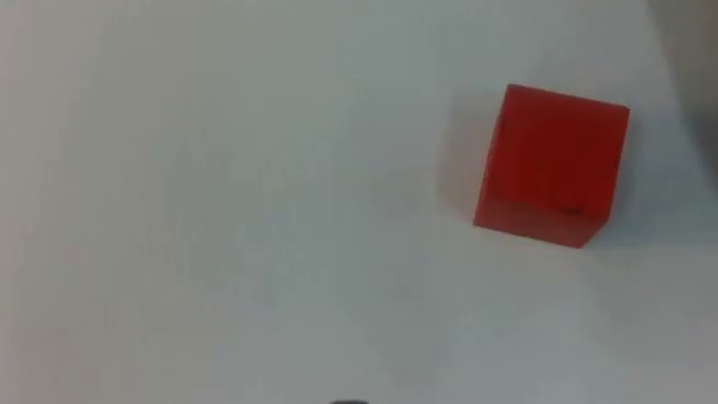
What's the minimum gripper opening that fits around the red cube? 5.1 cm
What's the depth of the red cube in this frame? 31.2 cm
